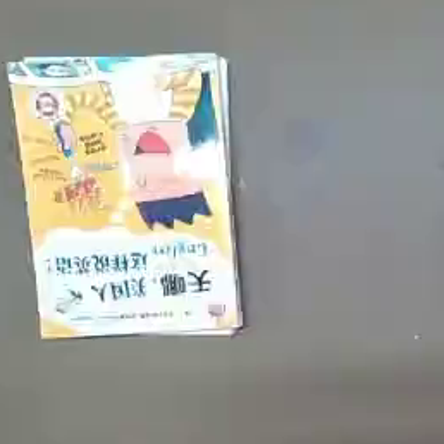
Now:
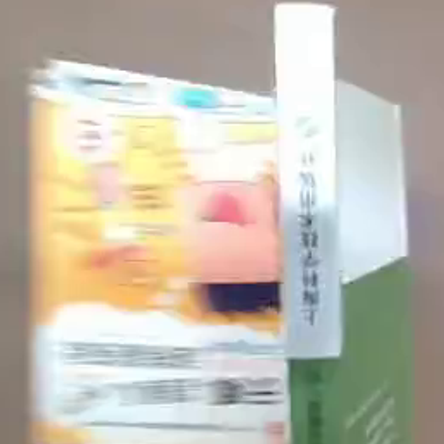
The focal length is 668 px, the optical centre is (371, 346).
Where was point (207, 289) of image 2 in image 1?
[147, 206]
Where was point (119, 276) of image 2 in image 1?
[83, 204]
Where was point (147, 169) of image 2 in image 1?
[92, 122]
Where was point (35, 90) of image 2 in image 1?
[10, 77]
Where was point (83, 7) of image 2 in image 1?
[39, 17]
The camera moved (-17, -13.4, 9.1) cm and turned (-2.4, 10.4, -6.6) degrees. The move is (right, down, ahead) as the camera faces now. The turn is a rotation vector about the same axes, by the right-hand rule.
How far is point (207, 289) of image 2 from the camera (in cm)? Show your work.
Same point in image 1: (147, 206)
Lens distortion: small
With the camera's turn undone = (147, 206) rotated by (2.4, -10.4, 6.6) degrees = (20, 129)
Parallax in x = 20 - 207 = -187 px
Pixels from centre = 20 - 371 = -351 px
Depth = (focal length × move right - pixels from centre × move ahead) / parallax = (668 × (-17) - (-351) × 9.1) / (-187) = (-11356 - (-3194.1)) / (-187) = -8161.9 / (-187) = 43.6 cm
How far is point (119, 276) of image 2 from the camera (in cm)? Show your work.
Same point in image 1: (83, 204)
Lens distortion: small
With the camera's turn undone = (83, 204) rotated by (2.4, -10.4, 6.6) degrees = (-56, 115)
Parallax in x = -56 - 119 = -175 px
Pixels from centre = -56 - 371 = -427 px
Depth = (focal length × move right - pixels from centre × move ahead) / parallax = (668 × (-17) - (-427) × 9.1) / (-175) = (-11356 - (-3885.7)) / (-175) = -7470.3 / (-175) = 42.7 cm
